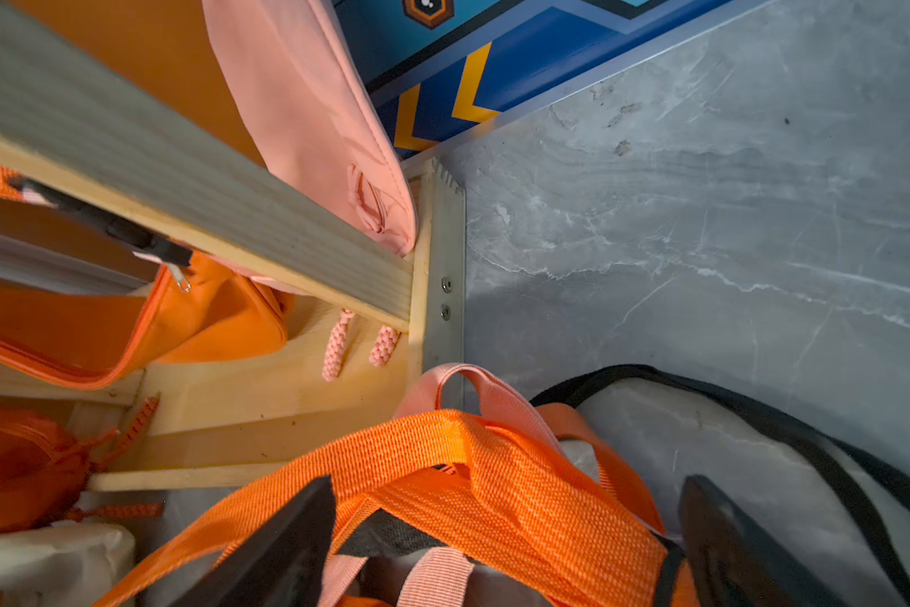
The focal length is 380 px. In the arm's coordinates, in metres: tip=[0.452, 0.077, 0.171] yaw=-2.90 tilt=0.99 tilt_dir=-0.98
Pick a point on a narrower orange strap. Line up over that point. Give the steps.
Narrower orange strap: at (570, 417)
Spot straight below the gripper: (581, 489)
Error right in the image ~ -0.029 m
Error up in the image ~ 0.034 m
Image right, in the arm's axes = (cos(yaw), sin(yaw)) = (cos(-2.90), sin(-2.90)) = (-0.971, -0.239)
Image up, in the arm's axes = (-sin(yaw), cos(yaw)) = (0.239, -0.971)
Move = error right * image right + error up * image up = -0.029 * (-0.971, -0.239) + 0.034 * (0.239, -0.971) = (0.036, -0.026) m
Target = tip + move = (0.452, 0.077) + (0.036, -0.026) = (0.488, 0.051) m
Length of the move = sqrt(0.036**2 + (-0.026)**2) = 0.044 m
Lined up before the move (within 0.02 m)? 0.044 >= 0.02, so no
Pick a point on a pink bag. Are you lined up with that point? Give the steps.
Pink bag: at (291, 96)
Spot straight below the gripper: (581, 489)
Error right in the image ~ -0.184 m
Error up in the image ~ 0.236 m
Image right, in the arm's axes = (cos(yaw), sin(yaw)) = (cos(-2.90), sin(-2.90)) = (-0.971, -0.239)
Image up, in the arm's axes = (-sin(yaw), cos(yaw)) = (0.239, -0.971)
Move = error right * image right + error up * image up = -0.184 * (-0.971, -0.239) + 0.236 * (0.239, -0.971) = (0.235, -0.185) m
Target = tip + move = (0.452, 0.077) + (0.235, -0.185) = (0.687, -0.108) m
Length of the move = sqrt(0.235**2 + (-0.185)**2) = 0.299 m
Lined up (within 0.02 m)? 0.299 >= 0.02, so no
